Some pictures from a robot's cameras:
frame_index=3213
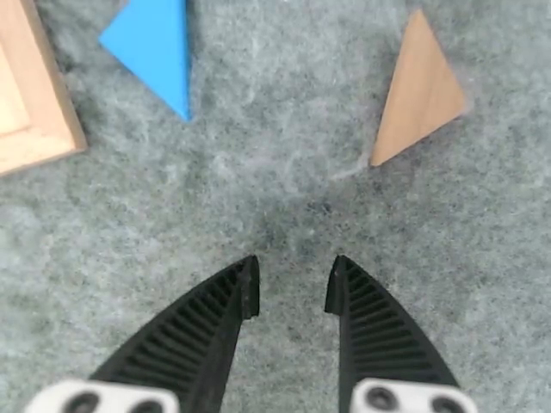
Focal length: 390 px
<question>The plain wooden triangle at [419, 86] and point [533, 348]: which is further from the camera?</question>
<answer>Point [533, 348].</answer>
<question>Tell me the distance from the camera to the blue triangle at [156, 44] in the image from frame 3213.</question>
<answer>11.7 centimeters.</answer>
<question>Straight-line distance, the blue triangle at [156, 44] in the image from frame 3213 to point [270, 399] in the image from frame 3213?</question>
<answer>12.6 centimeters.</answer>
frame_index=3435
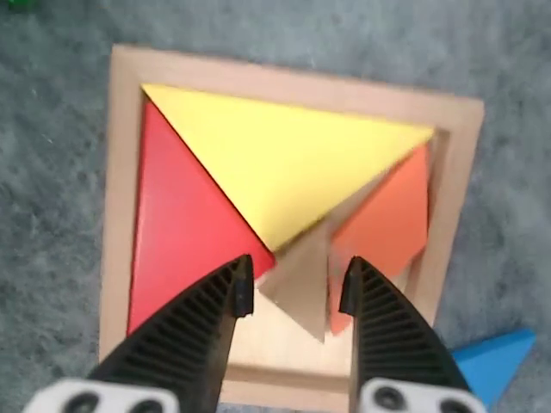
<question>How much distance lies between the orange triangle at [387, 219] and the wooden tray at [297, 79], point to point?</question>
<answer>5.8 centimeters.</answer>
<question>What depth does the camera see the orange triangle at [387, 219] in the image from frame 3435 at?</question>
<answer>14.0 centimeters.</answer>
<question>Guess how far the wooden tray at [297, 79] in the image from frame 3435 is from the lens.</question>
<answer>13.0 centimeters.</answer>
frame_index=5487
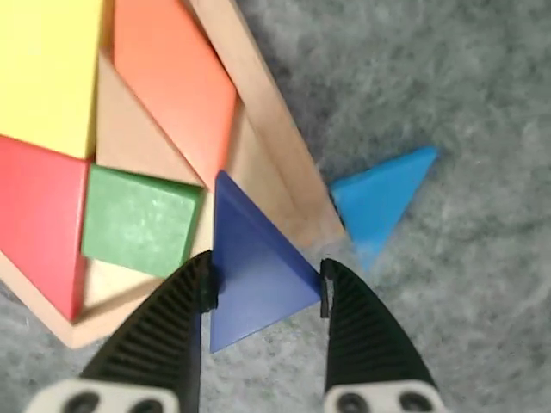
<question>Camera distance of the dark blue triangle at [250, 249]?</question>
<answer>11.1 centimeters.</answer>
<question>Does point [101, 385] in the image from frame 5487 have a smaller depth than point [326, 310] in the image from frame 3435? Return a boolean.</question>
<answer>True</answer>
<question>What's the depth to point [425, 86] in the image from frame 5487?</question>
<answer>12.2 centimeters.</answer>
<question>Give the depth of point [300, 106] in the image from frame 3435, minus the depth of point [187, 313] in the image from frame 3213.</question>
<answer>3.3 centimeters.</answer>
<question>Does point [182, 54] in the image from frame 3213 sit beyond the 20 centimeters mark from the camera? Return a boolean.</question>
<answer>False</answer>
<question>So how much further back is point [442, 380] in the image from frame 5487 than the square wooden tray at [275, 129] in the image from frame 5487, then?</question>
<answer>4.9 centimeters.</answer>
